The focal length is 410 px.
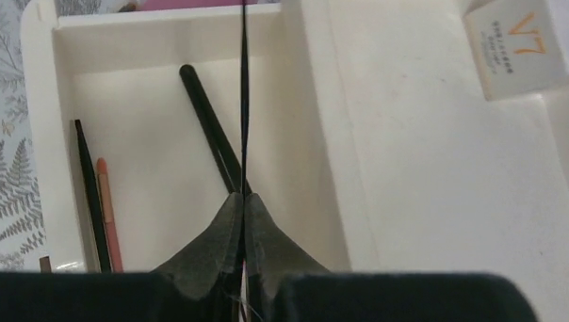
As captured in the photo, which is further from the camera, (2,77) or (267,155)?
(2,77)

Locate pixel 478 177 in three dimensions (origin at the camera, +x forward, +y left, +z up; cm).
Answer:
(25.3, -11.4, -1.0)

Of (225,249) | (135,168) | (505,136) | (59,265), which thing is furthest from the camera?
(505,136)

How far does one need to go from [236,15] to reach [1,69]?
0.276 metres

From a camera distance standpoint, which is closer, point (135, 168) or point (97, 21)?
point (97, 21)

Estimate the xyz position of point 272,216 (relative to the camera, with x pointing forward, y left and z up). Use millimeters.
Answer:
(271, 9, -36)

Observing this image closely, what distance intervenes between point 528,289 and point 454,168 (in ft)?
0.284

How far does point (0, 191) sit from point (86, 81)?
0.603 ft

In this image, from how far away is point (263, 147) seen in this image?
0.277m

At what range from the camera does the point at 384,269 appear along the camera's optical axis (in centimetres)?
21.5

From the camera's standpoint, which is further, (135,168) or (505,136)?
(505,136)

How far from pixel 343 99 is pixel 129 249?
151 mm

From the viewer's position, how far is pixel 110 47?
0.214 m

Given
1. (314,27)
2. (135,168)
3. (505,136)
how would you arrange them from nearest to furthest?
(314,27) < (135,168) < (505,136)

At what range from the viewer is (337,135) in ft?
0.667

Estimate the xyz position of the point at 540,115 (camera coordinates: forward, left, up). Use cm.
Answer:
(28.6, -17.0, 3.1)

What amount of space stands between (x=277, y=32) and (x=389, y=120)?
87 millimetres

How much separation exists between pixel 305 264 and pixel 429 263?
165 millimetres

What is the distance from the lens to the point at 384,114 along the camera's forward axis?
0.229 metres

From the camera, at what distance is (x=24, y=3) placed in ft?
1.209

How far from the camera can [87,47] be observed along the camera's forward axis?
20.7cm

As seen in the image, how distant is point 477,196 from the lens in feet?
0.822

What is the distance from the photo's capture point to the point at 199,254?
86 millimetres
